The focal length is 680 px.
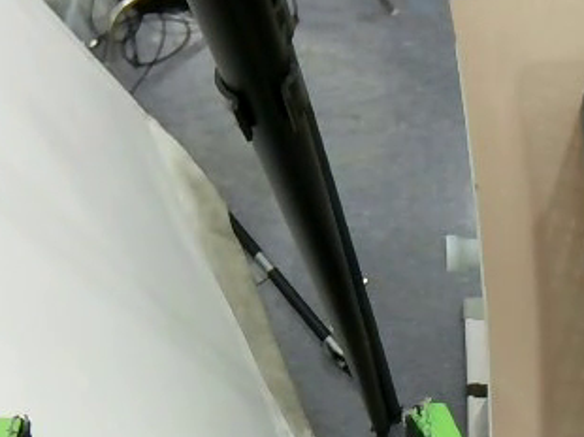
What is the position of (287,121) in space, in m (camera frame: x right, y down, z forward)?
(-0.002, -0.037, 0.259)

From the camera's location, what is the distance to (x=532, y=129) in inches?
19.30

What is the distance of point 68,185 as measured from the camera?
79.9cm

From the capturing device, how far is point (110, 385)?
2.021 ft

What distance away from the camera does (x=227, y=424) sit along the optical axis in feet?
2.96

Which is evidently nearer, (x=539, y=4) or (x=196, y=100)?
(x=539, y=4)

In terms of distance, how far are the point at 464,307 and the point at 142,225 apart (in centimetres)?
66.9

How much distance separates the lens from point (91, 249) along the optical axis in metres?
0.77

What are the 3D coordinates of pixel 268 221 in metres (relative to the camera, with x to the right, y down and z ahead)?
(-0.051, 0.006, 1.486)

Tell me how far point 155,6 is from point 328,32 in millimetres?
489

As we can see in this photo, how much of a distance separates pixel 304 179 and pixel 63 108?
74.2cm

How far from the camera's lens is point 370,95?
1571 mm

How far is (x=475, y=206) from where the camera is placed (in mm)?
470

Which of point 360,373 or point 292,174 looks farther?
point 360,373

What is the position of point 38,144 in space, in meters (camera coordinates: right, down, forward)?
(-0.301, -0.090, 0.774)

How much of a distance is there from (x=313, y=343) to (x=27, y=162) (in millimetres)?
796

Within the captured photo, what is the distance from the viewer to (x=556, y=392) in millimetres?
409

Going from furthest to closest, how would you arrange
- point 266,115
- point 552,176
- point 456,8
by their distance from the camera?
1. point 456,8
2. point 552,176
3. point 266,115

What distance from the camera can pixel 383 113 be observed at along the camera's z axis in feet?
5.06

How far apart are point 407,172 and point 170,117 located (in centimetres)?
59.4

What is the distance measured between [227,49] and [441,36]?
1.49 metres

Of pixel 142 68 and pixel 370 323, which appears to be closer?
pixel 370 323

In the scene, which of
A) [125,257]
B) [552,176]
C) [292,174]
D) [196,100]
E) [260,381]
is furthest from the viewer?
[196,100]
